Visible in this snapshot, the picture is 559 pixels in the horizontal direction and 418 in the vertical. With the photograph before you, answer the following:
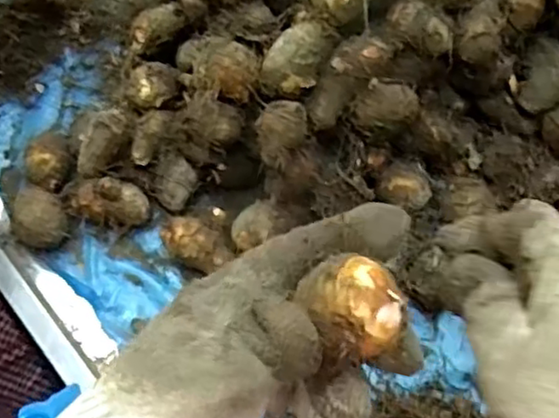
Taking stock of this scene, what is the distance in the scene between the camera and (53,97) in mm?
670

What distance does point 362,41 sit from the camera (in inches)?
19.47

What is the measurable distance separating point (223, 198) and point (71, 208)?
0.433 ft

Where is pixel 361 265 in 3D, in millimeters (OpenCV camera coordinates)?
(31, 22, 252)

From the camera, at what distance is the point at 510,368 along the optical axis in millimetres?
271

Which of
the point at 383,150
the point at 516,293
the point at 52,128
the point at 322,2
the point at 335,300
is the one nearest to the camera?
the point at 335,300

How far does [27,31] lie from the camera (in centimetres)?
69.5

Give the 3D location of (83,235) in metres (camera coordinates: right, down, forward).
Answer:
(-0.169, 0.023, 0.571)

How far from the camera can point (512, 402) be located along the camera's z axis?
0.882 ft

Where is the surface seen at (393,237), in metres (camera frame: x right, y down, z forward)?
(0.048, 0.012, 0.276)

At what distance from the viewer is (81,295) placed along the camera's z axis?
1.811 feet

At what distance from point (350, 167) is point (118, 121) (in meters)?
0.19

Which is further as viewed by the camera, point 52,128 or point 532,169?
point 52,128

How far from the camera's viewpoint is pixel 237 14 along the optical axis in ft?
1.64

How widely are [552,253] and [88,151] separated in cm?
39.5

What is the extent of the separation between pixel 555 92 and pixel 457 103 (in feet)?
0.26

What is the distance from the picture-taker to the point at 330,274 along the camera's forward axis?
0.25m

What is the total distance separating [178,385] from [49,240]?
13.26 inches

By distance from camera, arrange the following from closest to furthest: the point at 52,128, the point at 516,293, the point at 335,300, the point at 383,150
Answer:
1. the point at 335,300
2. the point at 516,293
3. the point at 383,150
4. the point at 52,128

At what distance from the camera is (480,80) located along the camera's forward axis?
0.53 meters

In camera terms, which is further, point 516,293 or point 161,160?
point 161,160

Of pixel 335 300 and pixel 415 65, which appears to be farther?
pixel 415 65

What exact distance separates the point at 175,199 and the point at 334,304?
342mm
